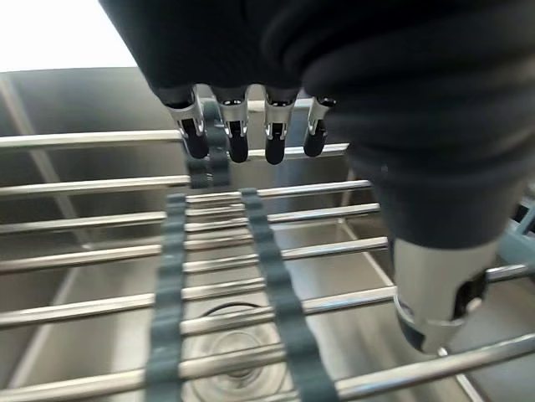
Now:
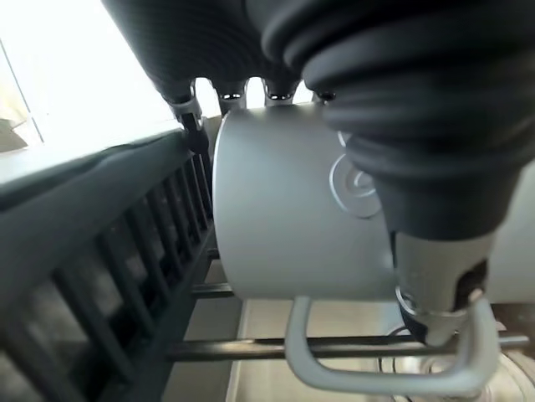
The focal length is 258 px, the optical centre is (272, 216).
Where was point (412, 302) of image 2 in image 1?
on the gripper
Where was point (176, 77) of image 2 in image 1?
on the gripper
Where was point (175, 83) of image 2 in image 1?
on the gripper
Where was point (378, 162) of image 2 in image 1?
on the gripper
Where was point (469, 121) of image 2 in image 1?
on the gripper
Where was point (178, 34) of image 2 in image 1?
on the gripper
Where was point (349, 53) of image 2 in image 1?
on the gripper
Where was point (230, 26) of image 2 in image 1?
on the gripper
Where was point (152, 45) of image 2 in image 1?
on the gripper
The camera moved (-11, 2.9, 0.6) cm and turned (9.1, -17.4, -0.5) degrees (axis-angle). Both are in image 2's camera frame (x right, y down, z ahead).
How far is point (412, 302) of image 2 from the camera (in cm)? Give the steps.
Match in image 1: it moves with the camera, so can't triangulate
Depth by eye ≈ 8.0 cm
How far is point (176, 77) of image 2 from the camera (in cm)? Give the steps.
Match in image 1: it moves with the camera, so can't triangulate
Depth by eye ≈ 8.5 cm
